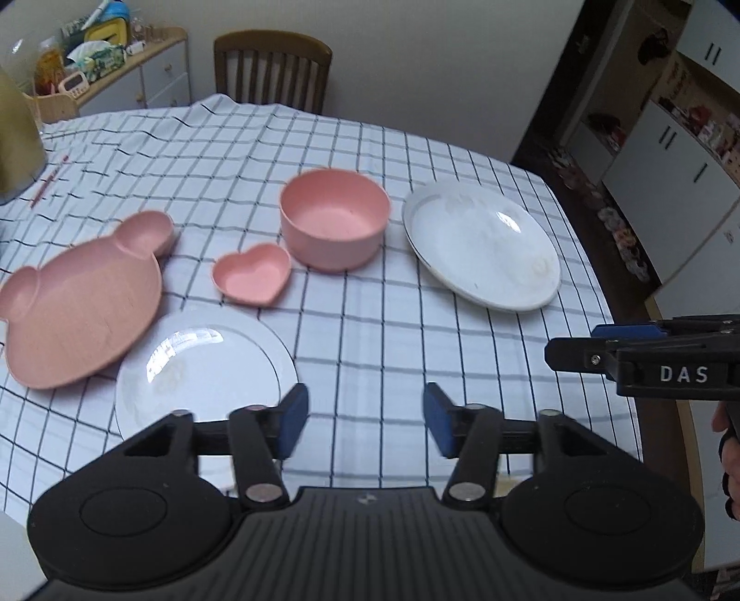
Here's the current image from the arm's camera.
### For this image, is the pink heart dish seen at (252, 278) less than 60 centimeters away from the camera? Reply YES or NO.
YES

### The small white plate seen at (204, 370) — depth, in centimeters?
26.2 centimeters

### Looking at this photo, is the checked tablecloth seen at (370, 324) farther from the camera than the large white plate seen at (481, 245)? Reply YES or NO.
NO

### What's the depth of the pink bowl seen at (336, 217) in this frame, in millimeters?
384 millimeters

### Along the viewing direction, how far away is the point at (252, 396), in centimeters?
25.8 centimeters

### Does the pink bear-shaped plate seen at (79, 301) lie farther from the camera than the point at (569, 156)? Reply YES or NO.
NO

